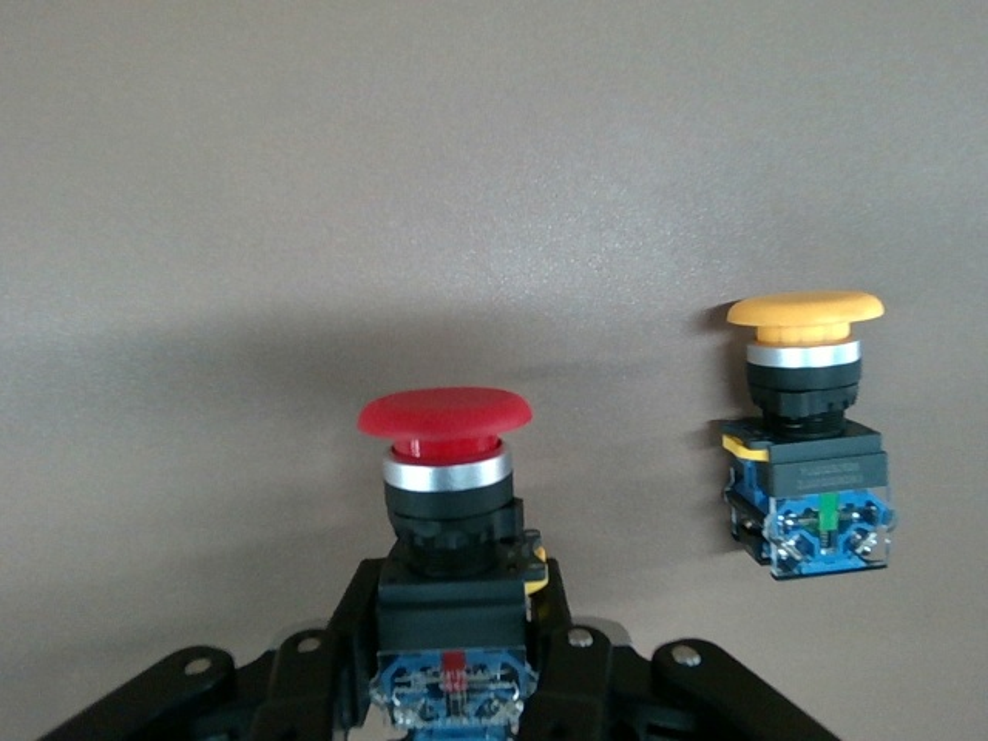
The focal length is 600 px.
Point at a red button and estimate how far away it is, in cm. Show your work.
Pixel: (437, 425)
Opposite edges: (358, 426), (519, 426)
Apparent span = 519 - 358 = 161 px
Actual span: about 3.5 cm
Distance = focal length * actual span / apparent span = 600 * 3.5 / 161 = 13.0 cm
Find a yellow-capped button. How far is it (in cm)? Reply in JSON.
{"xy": [808, 317], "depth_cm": 15.8}
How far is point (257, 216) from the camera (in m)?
0.17
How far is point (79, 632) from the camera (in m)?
0.19
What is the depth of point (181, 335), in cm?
17.8
